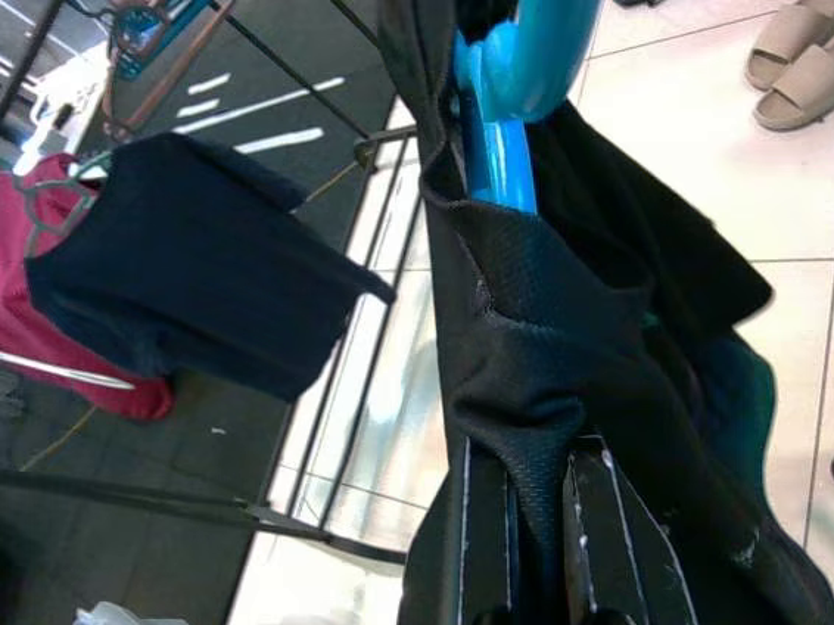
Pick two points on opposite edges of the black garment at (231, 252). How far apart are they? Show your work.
Physical size ≈ 38.9 cm
Endpoints: (137, 372), (287, 182)
Size in the image = sqrt((287 - 137)^2 + (372 - 182)^2) = 242 px
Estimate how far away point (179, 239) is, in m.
0.873
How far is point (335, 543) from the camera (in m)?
1.099
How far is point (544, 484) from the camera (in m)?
0.079
